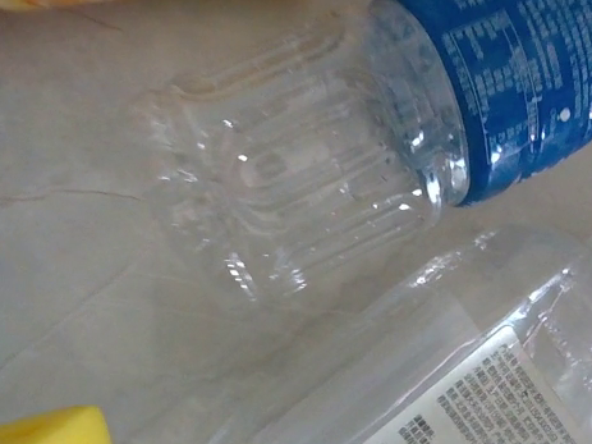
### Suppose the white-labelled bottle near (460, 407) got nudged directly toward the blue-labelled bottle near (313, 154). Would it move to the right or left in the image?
left

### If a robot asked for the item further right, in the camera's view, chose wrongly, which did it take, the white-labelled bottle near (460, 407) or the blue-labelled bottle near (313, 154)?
the blue-labelled bottle

